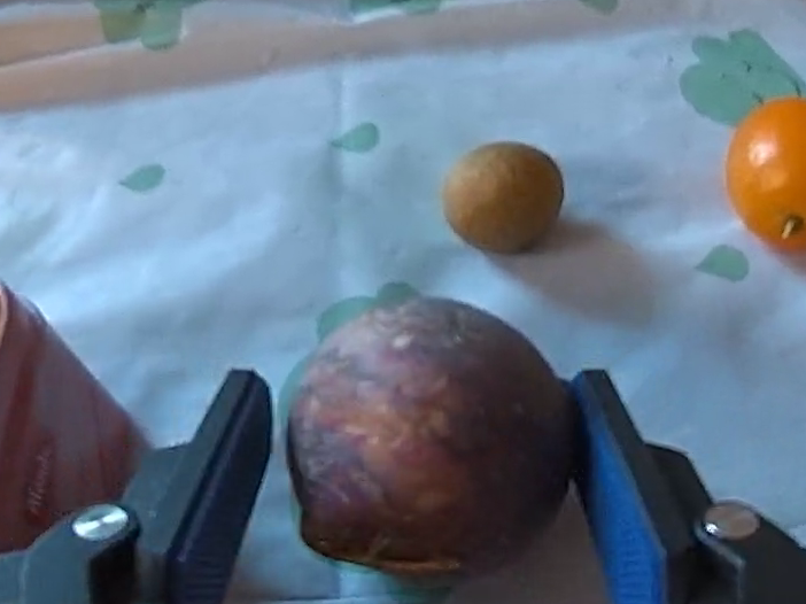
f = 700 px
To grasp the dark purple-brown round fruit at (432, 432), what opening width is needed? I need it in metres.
About 0.044 metres.
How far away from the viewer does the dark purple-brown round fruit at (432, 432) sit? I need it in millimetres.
Around 92 millimetres.
